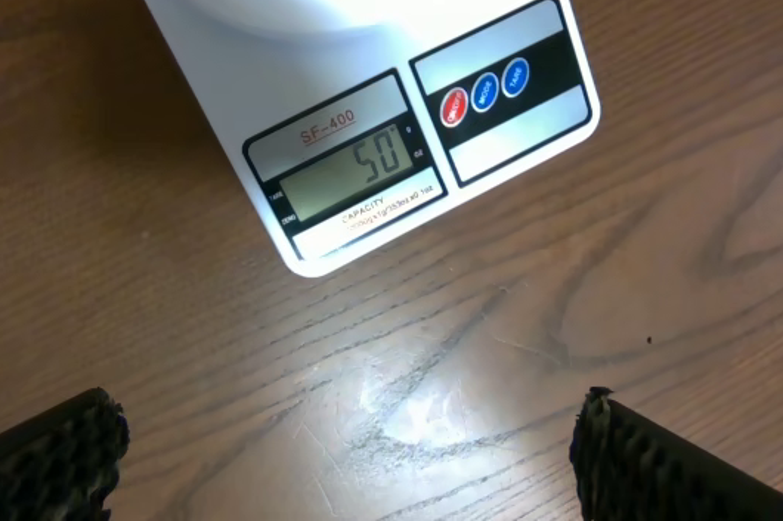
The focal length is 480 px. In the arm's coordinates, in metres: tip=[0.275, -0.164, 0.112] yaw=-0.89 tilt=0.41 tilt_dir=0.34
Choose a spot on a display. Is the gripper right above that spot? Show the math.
Display: pixel (350, 166)
Spot straight below the gripper: (314, 312)
Gap right in the image: about 0.013 m
Gap up in the image: about 0.063 m
Image right, in the arm's axes = (cos(yaw), sin(yaw)) = (cos(-0.89), sin(-0.89)) = (0.629, -0.777)
Image up, in the arm's axes = (-sin(yaw), cos(yaw)) = (0.777, 0.629)
Move = gap right * image right + gap up * image up = 0.013 * (0.629, -0.777) + 0.063 * (0.777, 0.629) = (0.057, 0.030) m
Goal = tip + move = (0.275, -0.164) + (0.057, 0.030) = (0.332, -0.134) m
Length of the move = sqrt(0.057^2 + 0.030^2) = 0.064 m
Lined up (within 0.02 m)? 0.064 >= 0.02, so no
